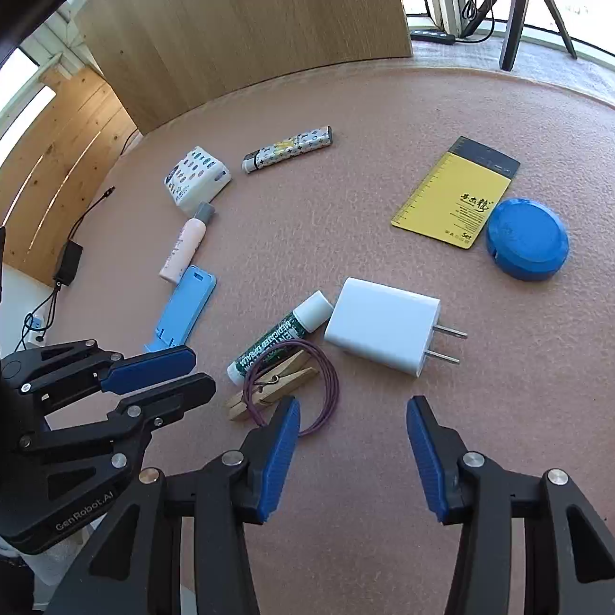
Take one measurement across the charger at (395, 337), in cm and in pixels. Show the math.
Actual size ~ 3.4 cm
Endpoints: (385, 365), (412, 292)
Apparent size = sqrt((412 - 385)**2 + (365 - 292)**2) = 78 px
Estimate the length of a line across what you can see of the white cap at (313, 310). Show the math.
Actual size ~ 1.8 cm
Endpoints: (300, 322), (327, 300)
Apparent size = sqrt((327 - 300)**2 + (322 - 300)**2) = 35 px
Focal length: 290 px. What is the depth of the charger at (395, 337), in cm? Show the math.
Distance = focal length * actual size / apparent size = 290 * 3.4 / 78 = 12.6 cm
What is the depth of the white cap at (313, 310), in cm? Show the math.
Distance = focal length * actual size / apparent size = 290 * 1.8 / 35 = 14.9 cm
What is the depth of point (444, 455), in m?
0.077
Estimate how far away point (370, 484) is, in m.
0.131
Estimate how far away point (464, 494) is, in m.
0.064
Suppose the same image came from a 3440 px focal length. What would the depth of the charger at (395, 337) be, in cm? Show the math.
Distance = focal length * actual size / apparent size = 3440 * 3.4 / 78 = 149.9 cm
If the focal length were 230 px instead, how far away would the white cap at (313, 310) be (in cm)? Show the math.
Distance = focal length * actual size / apparent size = 230 * 1.8 / 35 = 11.8 cm
